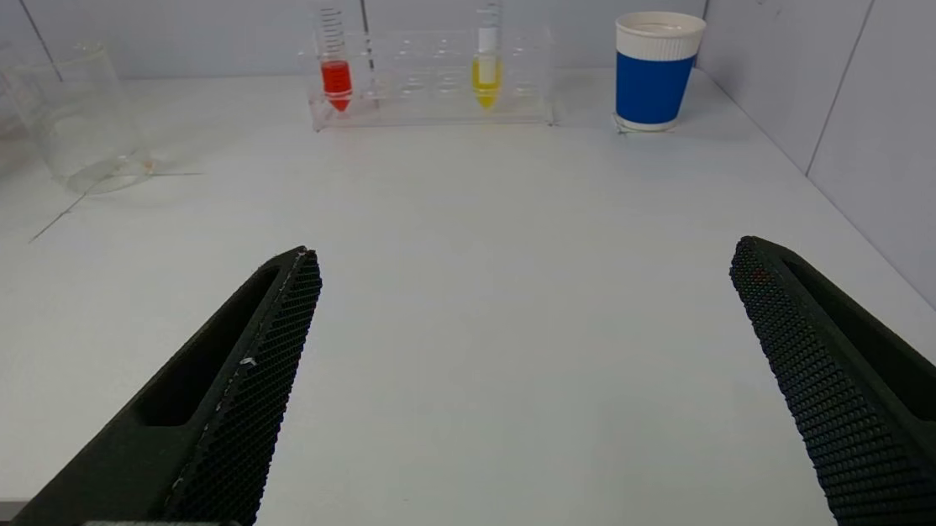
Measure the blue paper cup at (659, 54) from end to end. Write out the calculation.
True size: about 10.9 cm
Endpoints: (659, 130), (660, 12)
Size in the image = sqrt((660 - 659)^2 + (130 - 12)^2) = 118 px
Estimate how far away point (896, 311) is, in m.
0.315
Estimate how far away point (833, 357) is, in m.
0.088
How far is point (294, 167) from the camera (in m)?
0.475
